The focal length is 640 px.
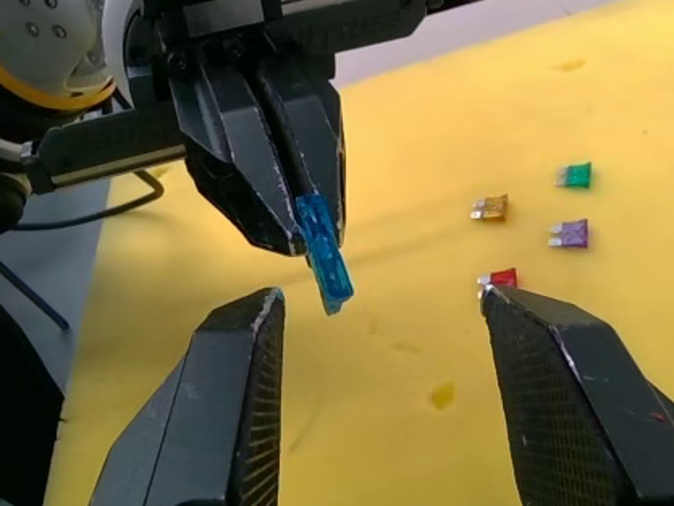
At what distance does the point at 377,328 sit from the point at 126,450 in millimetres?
245

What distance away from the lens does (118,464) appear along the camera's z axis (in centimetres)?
6.3

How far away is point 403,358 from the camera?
0.949 ft

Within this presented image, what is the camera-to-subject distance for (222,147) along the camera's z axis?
0.13 m

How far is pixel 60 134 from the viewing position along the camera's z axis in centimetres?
16.0

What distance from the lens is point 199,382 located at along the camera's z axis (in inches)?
2.75

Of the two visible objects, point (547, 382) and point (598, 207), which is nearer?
point (547, 382)

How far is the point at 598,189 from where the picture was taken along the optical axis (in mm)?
342

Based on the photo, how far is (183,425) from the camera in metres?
0.07

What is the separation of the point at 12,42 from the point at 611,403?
0.26 m

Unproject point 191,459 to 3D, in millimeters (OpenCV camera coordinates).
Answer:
(-14, 20, 62)

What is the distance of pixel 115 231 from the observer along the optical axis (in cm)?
41.6

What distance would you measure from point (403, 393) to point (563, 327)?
205mm

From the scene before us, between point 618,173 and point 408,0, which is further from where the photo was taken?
point 618,173

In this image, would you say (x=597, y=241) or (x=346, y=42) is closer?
(x=346, y=42)

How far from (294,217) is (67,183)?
0.279 feet

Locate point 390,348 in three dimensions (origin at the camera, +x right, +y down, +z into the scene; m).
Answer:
(0.025, 0.045, 0.295)

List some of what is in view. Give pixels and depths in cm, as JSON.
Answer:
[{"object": "blue fuse", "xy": [320, 249], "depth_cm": 10.8}]
